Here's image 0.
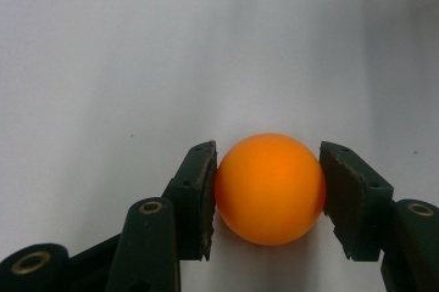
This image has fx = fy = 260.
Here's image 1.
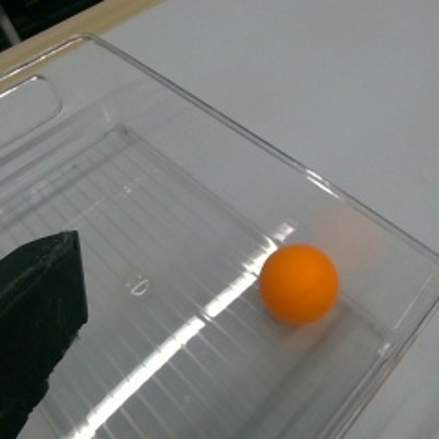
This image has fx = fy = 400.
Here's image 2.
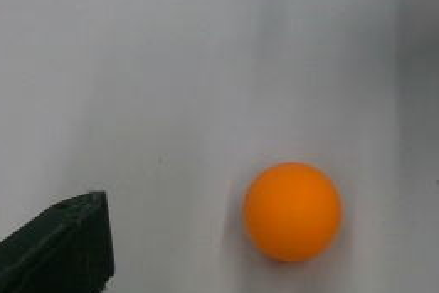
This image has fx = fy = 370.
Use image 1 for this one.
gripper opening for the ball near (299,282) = 3.8 centimeters
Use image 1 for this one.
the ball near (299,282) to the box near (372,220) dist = 8.9 centimeters
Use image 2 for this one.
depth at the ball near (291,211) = 13.1 centimeters
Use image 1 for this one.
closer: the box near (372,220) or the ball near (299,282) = the ball
